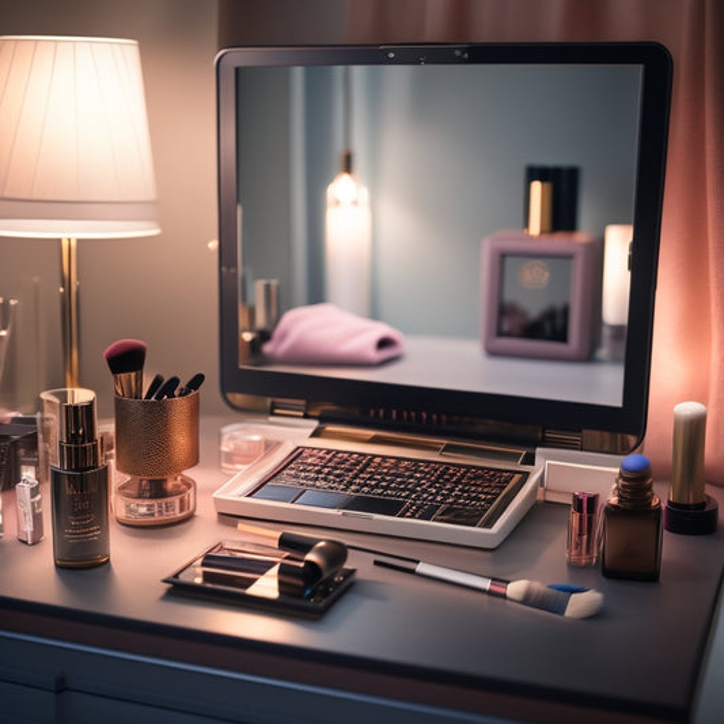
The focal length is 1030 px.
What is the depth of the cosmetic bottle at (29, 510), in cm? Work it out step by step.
Opposite edges: (28, 476), (30, 545)
True size across the line of sight ~ 6.9 cm
Size in the image = sqrt((30 - 28)**2 + (545 - 476)**2) = 69 px
Depth = focal length * true size / size in the image = 1030 * 6.9 / 69 = 103.0 cm
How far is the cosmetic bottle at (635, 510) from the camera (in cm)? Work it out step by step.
Opposite edges: (635, 454), (631, 580)
True size across the line of sight ~ 11.9 cm
Size in the image = sqrt((635 - 631)**2 + (580 - 454)**2) = 126 px
Depth = focal length * true size / size in the image = 1030 * 11.9 / 126 = 97.3 cm
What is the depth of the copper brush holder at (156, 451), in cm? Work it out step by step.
Opposite edges: (153, 400), (153, 527)
True size across the line of sight ~ 13.4 cm
Size in the image = 527 - 400 = 127 px
Depth = focal length * true size / size in the image = 1030 * 13.4 / 127 = 108.7 cm
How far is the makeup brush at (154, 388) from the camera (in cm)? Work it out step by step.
Opposite edges: (161, 374), (146, 400)
True size across the line of sight ~ 3.2 cm
Size in the image = sqrt((161 - 146)**2 + (400 - 374)**2) = 30 px
Depth = focal length * true size / size in the image = 1030 * 3.2 / 30 = 109.9 cm
